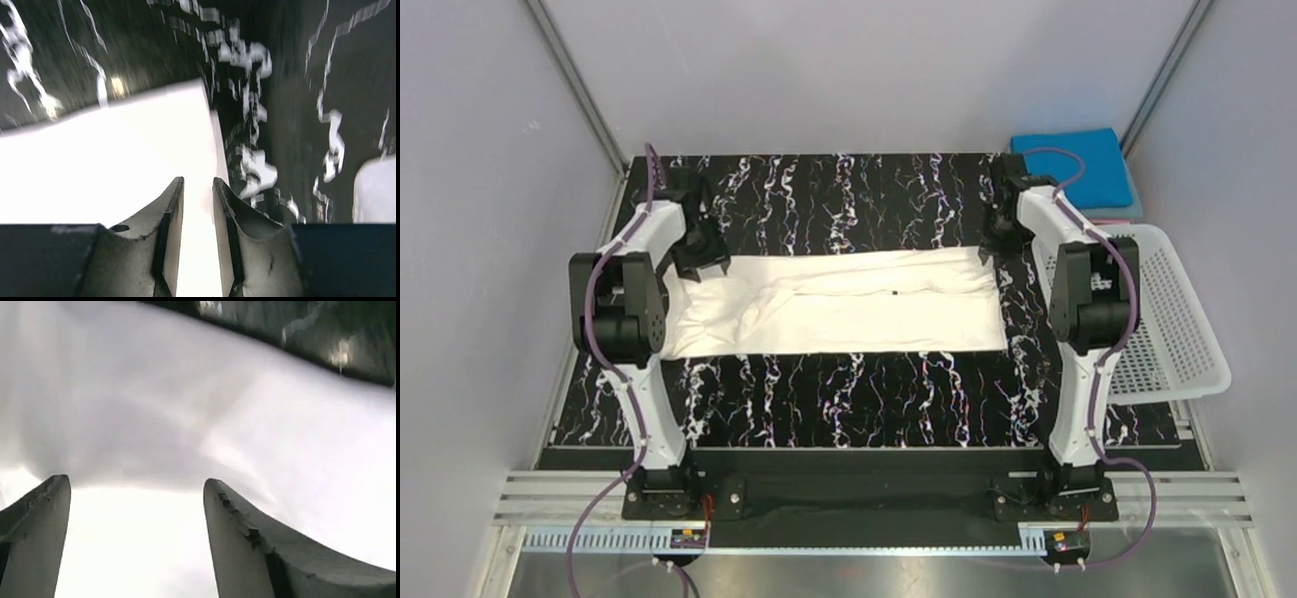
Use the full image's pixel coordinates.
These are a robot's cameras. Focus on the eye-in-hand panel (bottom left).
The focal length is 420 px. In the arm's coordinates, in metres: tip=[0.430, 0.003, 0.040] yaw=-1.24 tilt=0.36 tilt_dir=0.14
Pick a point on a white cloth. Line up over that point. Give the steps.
White cloth: at (151, 397)
Going straight down, the gripper lands at: (132, 452)
Gap right in the picture ≈ 0.006 m
Gap up in the picture ≈ 0.024 m
Picture right, in the arm's axes = (cos(yaw), sin(yaw)) = (cos(-1.24), sin(-1.24)) = (0.325, -0.946)
Picture up, in the arm's axes = (-sin(yaw), cos(yaw)) = (0.946, 0.325)
Move = gap right × picture right + gap up × picture up = 0.006 × (0.325, -0.946) + 0.024 × (0.946, 0.325) = (0.025, 0.002) m
New position = tip + move = (0.430, 0.003) + (0.025, 0.002) = (0.455, 0.005) m
Length of the move = √(0.025² + 0.002²) = 0.025 m
Already lined up (within 0.02 m)? 0.025 ≥ 0.02, so no
